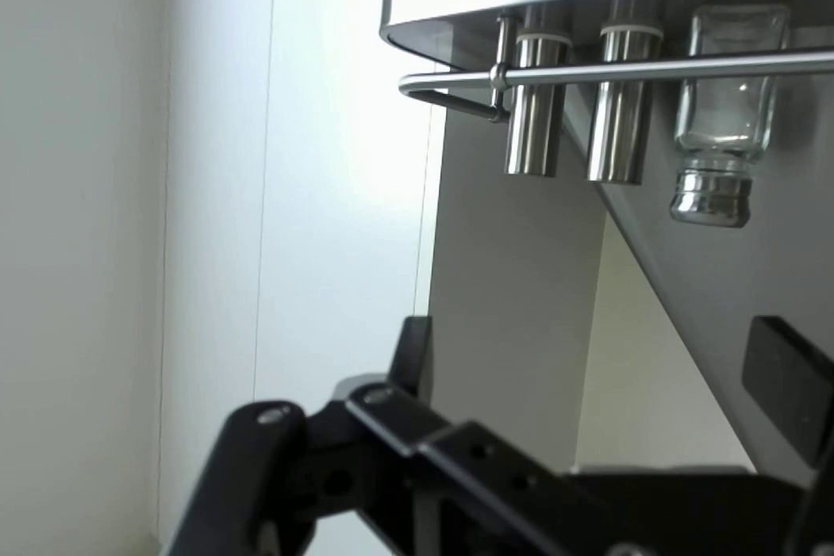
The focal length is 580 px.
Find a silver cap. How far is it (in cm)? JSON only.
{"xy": [711, 197], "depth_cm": 26.4}
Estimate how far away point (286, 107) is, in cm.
69.7
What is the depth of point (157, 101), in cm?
91.4
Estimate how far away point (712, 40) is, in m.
0.270
